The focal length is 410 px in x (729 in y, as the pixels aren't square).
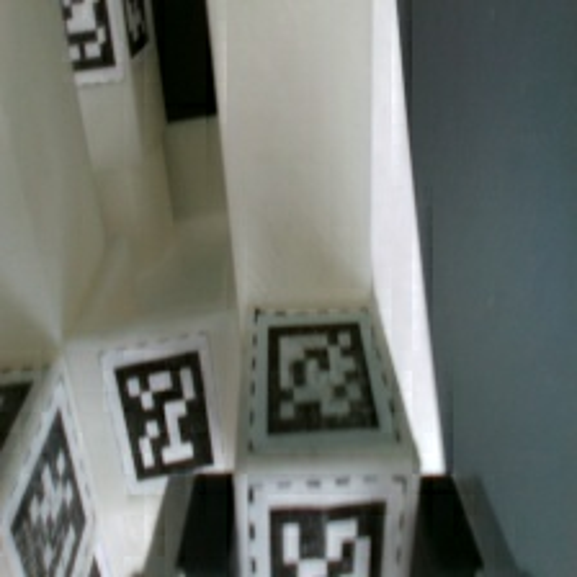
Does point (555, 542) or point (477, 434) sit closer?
point (477, 434)

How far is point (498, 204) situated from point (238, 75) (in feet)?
0.513

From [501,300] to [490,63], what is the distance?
7.2cm

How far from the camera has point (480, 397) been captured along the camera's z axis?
0.231 m

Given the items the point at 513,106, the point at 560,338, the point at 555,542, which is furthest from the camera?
the point at 555,542

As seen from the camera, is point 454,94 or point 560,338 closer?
point 454,94

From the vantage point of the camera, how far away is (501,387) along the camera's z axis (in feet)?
0.753

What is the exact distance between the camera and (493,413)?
0.234 m

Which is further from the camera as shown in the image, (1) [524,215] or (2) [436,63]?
(1) [524,215]

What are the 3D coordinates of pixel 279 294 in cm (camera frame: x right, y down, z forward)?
(-0.3, 0.1, 8.9)

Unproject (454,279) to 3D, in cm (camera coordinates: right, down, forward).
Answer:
(8.3, -0.1, 20.9)

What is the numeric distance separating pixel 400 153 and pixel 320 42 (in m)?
0.074

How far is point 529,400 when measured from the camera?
0.765 feet

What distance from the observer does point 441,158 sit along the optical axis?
0.626ft

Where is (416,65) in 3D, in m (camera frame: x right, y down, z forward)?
(0.054, -0.054, 0.179)

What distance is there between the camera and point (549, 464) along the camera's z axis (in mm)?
248

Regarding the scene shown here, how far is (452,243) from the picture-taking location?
0.667ft

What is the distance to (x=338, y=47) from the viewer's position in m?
0.091

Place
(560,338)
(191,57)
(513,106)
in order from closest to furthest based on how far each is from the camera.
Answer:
(191,57)
(513,106)
(560,338)

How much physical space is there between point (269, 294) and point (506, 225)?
160 millimetres

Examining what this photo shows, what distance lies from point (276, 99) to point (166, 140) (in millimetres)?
71

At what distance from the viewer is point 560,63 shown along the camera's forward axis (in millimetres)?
182
